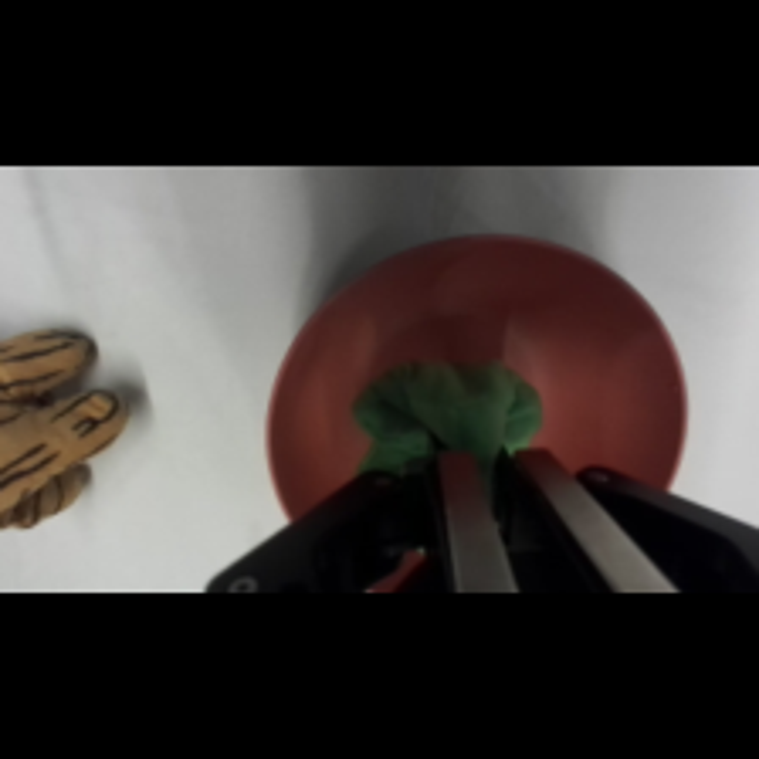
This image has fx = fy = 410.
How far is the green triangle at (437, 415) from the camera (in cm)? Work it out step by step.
Physical span ≈ 6.7 cm
Endpoints: (358, 422), (540, 407)
Span in the image = sqrt((540 - 358)^2 + (422 - 407)^2) = 183 px
Depth = focal length * physical span / span in the image = 410 * 6.7 / 183 = 15.0 cm
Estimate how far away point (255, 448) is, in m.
0.239
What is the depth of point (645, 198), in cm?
19.6
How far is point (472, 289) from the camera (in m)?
0.199
